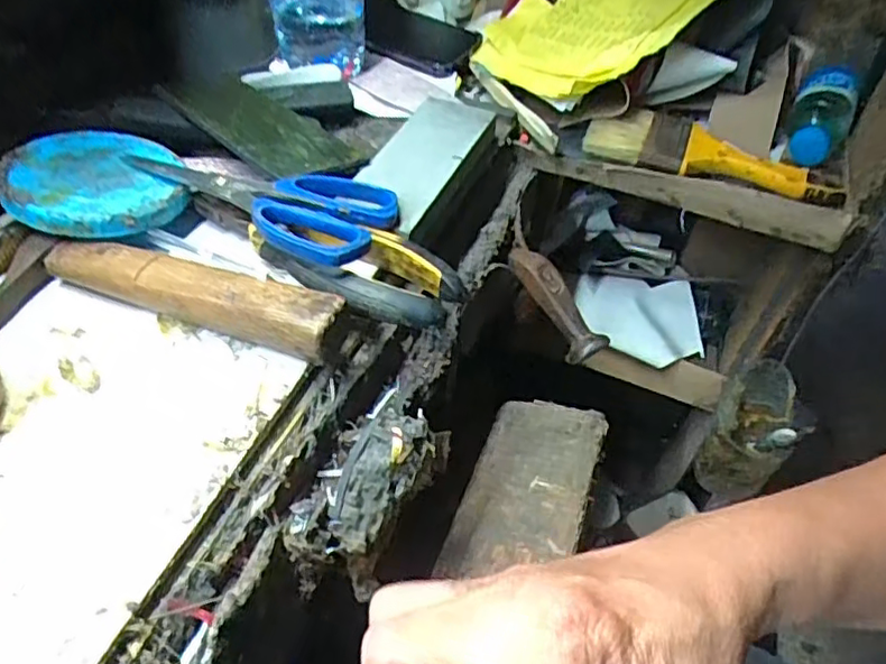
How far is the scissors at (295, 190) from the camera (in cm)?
42.3
